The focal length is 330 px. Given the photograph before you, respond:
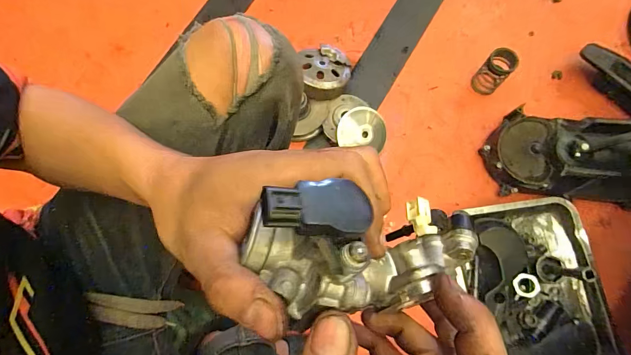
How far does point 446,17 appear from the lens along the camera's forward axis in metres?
0.81

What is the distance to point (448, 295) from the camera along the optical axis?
0.14m

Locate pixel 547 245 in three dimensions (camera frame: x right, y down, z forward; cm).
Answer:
(46.8, 13.7, 66.1)

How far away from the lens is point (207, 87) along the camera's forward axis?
28.3 centimetres

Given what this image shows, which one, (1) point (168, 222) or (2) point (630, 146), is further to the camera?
(2) point (630, 146)

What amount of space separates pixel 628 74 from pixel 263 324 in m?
0.97

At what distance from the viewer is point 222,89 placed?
0.934ft

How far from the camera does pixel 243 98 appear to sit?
0.949 feet

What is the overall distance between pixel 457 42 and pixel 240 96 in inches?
27.79

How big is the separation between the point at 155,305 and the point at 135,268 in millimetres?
50

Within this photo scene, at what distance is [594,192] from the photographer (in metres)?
0.68

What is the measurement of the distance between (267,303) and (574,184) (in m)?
0.75

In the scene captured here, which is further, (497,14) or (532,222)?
(497,14)

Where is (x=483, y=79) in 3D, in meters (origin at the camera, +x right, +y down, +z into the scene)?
(0.383, -0.223, 0.745)

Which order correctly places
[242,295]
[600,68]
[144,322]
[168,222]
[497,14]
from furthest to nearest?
1. [497,14]
2. [600,68]
3. [144,322]
4. [168,222]
5. [242,295]

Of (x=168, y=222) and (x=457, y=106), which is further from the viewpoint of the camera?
(x=457, y=106)

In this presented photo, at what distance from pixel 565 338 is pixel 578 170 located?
32.1 centimetres

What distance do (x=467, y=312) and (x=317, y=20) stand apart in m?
0.81

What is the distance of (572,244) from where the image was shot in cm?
66.2

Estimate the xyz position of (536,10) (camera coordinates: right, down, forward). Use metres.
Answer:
(0.552, -0.418, 0.819)

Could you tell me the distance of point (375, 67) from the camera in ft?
2.56

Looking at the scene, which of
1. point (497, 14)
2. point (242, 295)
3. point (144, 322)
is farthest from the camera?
point (497, 14)

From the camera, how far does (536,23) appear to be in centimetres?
80.8
